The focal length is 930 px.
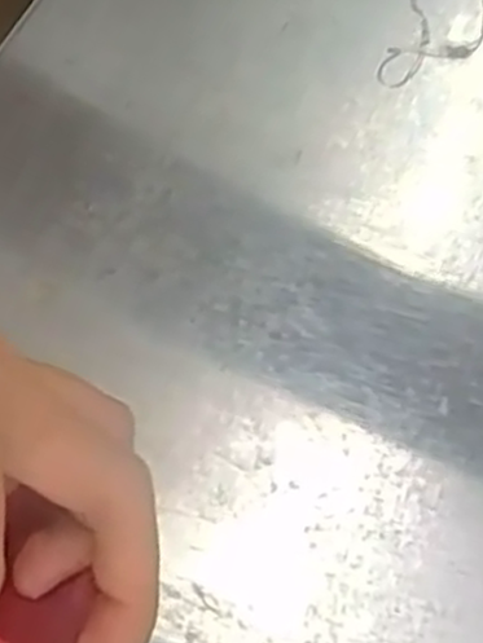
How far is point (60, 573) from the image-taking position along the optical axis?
240 millimetres

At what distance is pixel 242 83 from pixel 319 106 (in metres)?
0.029

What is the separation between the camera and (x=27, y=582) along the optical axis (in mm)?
240

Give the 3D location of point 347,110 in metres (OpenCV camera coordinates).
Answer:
(0.037, -0.073, 0.316)

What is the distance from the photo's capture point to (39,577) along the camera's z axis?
23.9 cm

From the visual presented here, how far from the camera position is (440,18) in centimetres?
32.1

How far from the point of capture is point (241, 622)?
253 mm

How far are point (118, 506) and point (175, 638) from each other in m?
0.047

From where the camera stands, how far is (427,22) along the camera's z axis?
12.64 inches

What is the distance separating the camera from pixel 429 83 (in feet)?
1.037

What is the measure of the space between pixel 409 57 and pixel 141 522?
0.594ft

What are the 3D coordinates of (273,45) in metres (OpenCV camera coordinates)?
(0.012, -0.096, 0.316)

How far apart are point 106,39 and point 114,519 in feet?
0.606

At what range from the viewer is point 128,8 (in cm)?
32.3

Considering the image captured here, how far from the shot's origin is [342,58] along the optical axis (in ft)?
1.037

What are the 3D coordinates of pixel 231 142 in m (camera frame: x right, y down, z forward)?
(-0.004, -0.068, 0.347)
